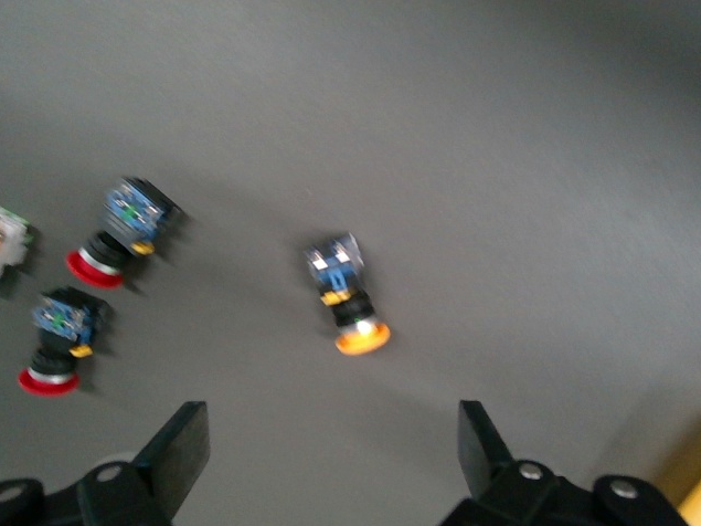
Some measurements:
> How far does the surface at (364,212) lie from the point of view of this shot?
The depth at the surface at (364,212) is 30.8 cm.
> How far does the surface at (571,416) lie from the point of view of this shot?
The depth at the surface at (571,416) is 32.6 cm.
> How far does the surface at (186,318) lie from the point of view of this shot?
The depth at the surface at (186,318) is 33.4 cm.
